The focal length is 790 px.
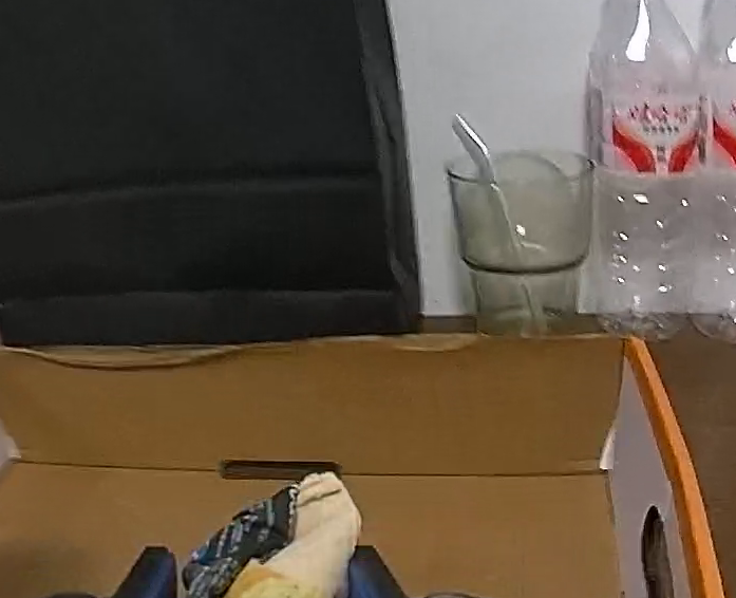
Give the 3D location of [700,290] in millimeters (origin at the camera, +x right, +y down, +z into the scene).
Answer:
(206, -9, 456)

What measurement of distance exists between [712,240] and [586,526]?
0.210 m

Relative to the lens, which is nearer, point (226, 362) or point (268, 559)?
point (268, 559)

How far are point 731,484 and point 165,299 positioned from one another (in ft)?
1.042

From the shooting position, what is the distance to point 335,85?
369 millimetres

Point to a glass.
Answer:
(523, 238)

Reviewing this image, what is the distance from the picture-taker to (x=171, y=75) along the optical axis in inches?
15.28

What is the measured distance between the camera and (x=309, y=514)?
0.141 metres

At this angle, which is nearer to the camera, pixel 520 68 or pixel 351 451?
pixel 351 451

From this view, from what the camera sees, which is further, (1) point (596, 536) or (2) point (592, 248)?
(2) point (592, 248)

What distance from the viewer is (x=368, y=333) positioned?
0.421m

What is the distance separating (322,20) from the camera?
14.04 inches

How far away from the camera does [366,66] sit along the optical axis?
36.4 cm

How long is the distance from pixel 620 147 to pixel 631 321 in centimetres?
11.0

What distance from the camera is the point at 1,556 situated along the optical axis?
32.6 cm

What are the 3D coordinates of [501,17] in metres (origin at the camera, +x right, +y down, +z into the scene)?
(0.084, -0.172, 0.457)

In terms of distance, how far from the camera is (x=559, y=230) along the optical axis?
0.434 m

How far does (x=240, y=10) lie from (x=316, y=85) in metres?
0.054
